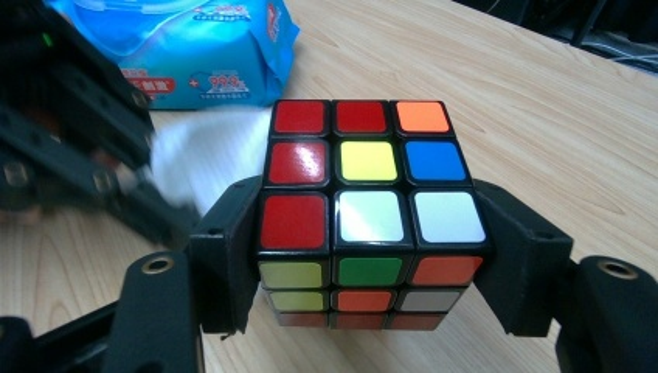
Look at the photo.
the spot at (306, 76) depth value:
0.309 meters
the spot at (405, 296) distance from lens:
0.083 meters
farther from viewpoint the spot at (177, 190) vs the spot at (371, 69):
the spot at (371, 69)
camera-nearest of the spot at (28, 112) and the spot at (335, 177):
the spot at (335, 177)
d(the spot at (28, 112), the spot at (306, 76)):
0.216 meters
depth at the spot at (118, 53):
0.236 meters
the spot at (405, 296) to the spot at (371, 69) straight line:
0.272 meters
